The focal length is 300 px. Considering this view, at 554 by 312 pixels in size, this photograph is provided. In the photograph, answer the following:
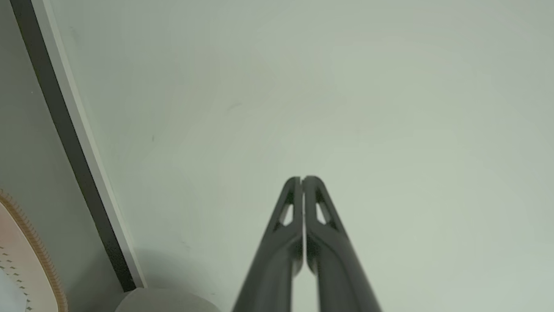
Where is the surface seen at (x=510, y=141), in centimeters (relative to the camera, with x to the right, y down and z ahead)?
(46.8, -3.0, 55.4)

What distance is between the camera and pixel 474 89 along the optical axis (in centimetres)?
51.8

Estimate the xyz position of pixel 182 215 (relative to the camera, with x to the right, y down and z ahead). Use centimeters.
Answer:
(-21.9, 13.9, 70.8)

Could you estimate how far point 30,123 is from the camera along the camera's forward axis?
56.2 centimetres

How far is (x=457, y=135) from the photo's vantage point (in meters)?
0.561

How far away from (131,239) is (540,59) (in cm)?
95.7

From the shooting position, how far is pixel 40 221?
582 millimetres

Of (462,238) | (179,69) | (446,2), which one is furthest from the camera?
(462,238)

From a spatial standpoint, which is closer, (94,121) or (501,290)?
(94,121)

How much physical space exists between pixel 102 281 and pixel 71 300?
108 millimetres

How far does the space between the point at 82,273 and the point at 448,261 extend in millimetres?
876

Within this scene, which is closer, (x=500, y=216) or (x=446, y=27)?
(x=446, y=27)

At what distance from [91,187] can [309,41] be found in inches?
22.43

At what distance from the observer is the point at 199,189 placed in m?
0.671

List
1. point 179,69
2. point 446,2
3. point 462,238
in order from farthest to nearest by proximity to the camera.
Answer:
point 462,238 → point 179,69 → point 446,2

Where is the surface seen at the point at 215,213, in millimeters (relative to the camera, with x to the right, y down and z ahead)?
(-140, 135, 698)

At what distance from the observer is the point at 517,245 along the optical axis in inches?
26.14

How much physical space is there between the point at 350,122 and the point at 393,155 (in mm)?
116

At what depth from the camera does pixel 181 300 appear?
2.338ft

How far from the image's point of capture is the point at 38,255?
42.0cm

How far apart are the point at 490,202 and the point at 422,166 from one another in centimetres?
19.4

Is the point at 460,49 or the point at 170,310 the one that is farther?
the point at 170,310

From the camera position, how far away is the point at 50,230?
604 mm
